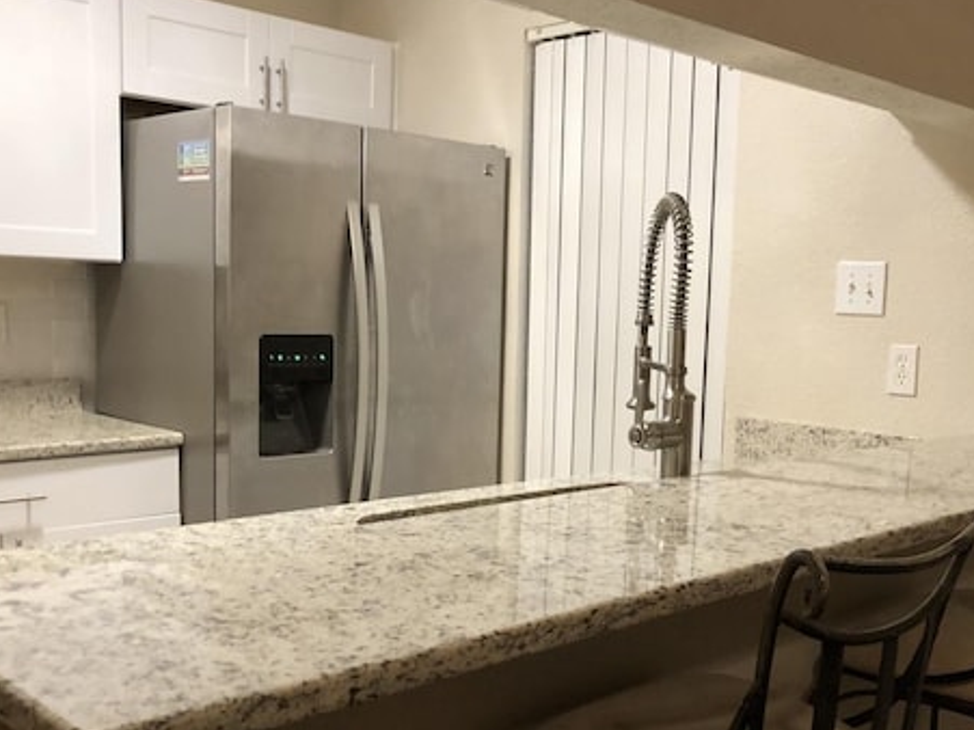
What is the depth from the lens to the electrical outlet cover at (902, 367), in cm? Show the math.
Edge pixels: (904, 344), (901, 397)
Actual span across the line of sight ≈ 11.8 cm
Span in the image = √((904 − 901)² + (397 − 344)²) = 53 px
Focal length ≈ 1170 px
Distance from the camera = focal length × actual span ÷ span in the image = 1170 × 11.8 ÷ 53 = 260.5 cm
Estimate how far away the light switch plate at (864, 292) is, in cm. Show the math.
Edge pixels: (860, 260), (860, 317)
Actual span across the line of sight ≈ 12.6 cm
Span in the image = 317 − 260 = 57 px
Distance from the camera = focal length × actual span ÷ span in the image = 1170 × 12.6 ÷ 57 = 258.6 cm
